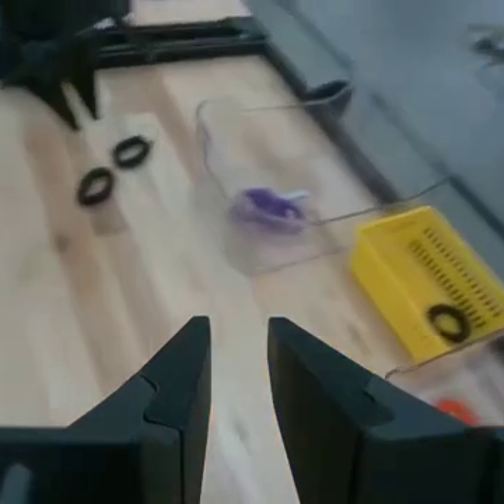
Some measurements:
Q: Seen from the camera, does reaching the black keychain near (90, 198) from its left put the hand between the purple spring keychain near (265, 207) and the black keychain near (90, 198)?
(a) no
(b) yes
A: (a) no
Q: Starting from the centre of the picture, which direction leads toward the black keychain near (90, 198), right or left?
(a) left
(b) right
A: (a) left
